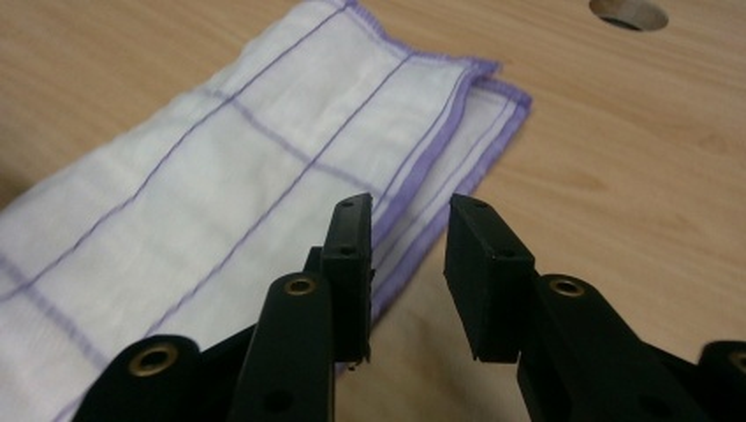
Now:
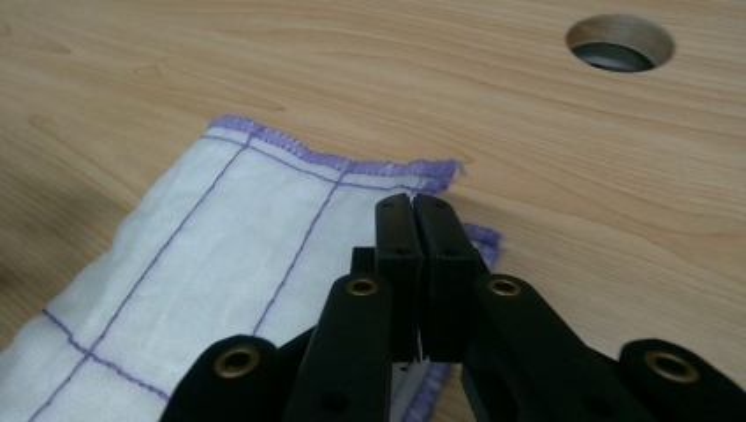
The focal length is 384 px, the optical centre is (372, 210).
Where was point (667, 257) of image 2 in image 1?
[642, 133]
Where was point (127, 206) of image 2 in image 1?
[239, 49]
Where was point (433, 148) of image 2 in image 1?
[482, 51]
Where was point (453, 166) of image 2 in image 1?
[495, 66]
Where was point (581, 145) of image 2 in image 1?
[591, 66]
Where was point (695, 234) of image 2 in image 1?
[662, 124]
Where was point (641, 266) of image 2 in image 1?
[623, 134]
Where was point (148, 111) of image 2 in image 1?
out of view
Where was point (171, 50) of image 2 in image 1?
out of view
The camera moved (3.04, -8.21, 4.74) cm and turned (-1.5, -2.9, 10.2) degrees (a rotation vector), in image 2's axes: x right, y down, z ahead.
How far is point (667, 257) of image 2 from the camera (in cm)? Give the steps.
Match in image 1: (642, 133)
Lens distortion: small
With the camera's turn undone = (642, 133) rotated by (1.5, 2.9, -10.2) degrees = (654, 69)
Disparity in y = 69 − 257 = -188 px
Pixels from centre = 69 − 210 = -141 px
Depth = (focal length × move down − pixels from centre × move ahead) / disparity = (384 × (-8.21) − (-141) × 4.74) / (-188) = (-3152.64 − (-668.34)) / (-188) = -2484.3 / (-188) = 13.2 cm
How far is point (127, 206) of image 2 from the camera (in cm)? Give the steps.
Match in image 1: (239, 49)
Lens distortion: small
With the camera's turn undone = (239, 49) rotated by (1.5, 2.9, -10.2) degrees = (232, 64)
Disparity in y = 64 − 206 = -142 px
Pixels from centre = 64 − 210 = -146 px
Depth = (focal length × move down − pixels from centre × move ahead) / disparity = (384 × (-8.21) − (-146) × 4.74) / (-142) = (-3152.64 − (-692.04)) / (-142) = -2460.6 / (-142) = 17.3 cm
